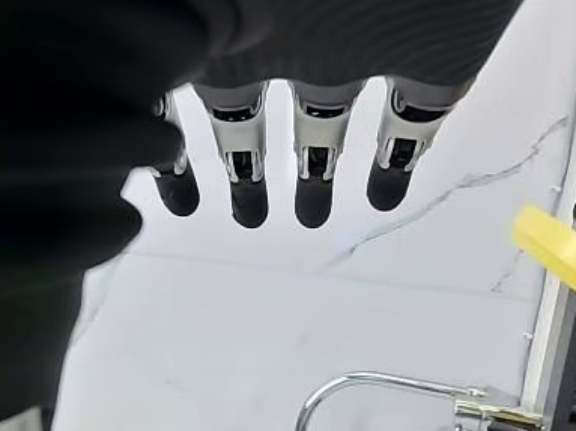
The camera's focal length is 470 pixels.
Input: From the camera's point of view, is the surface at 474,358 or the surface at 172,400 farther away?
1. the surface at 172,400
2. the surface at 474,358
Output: 1
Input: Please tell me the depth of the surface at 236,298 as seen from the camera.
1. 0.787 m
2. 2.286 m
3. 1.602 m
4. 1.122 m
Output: 1
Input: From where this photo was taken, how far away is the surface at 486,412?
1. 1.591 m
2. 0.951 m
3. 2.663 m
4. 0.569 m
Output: 4
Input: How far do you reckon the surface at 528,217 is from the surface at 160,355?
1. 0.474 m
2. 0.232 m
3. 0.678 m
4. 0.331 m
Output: 3
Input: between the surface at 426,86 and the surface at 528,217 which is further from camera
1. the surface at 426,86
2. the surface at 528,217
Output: 2
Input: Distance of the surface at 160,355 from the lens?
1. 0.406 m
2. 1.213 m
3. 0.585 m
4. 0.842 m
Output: 4
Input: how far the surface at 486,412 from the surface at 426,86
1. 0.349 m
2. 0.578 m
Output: 2
